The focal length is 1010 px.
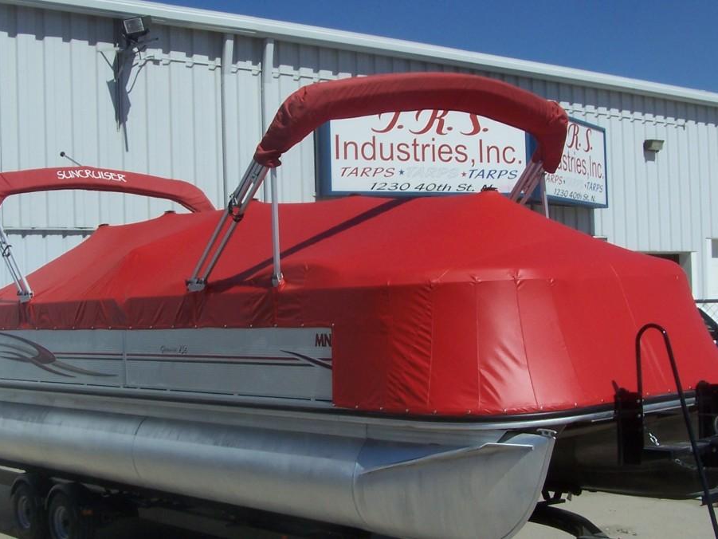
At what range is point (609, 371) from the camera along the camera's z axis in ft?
18.7

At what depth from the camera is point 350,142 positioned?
15320mm

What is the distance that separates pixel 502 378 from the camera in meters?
5.33

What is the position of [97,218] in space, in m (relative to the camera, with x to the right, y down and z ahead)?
(-3.54, -0.69, 13.59)

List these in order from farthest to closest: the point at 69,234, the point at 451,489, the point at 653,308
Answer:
the point at 69,234, the point at 653,308, the point at 451,489

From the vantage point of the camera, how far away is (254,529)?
6819mm

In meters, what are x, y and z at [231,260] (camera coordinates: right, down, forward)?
(-0.93, -0.07, 7.31)

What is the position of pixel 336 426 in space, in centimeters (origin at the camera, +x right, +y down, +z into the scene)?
(-13, 91, 587)

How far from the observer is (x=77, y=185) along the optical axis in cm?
1002

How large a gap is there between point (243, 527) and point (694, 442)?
3151 millimetres

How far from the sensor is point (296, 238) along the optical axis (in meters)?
7.12

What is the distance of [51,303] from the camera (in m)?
8.60

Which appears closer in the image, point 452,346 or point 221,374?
point 452,346

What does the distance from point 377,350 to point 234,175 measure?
30.3 ft

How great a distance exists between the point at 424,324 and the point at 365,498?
1.02 meters

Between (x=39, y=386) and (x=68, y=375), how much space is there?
0.44m

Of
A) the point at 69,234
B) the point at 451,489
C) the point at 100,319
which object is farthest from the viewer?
the point at 69,234

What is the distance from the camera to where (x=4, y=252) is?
9.31 meters

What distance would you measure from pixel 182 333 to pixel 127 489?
59.5 inches

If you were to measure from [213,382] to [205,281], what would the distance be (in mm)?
706

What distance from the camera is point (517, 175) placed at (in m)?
16.7

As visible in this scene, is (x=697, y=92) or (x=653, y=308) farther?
(x=697, y=92)
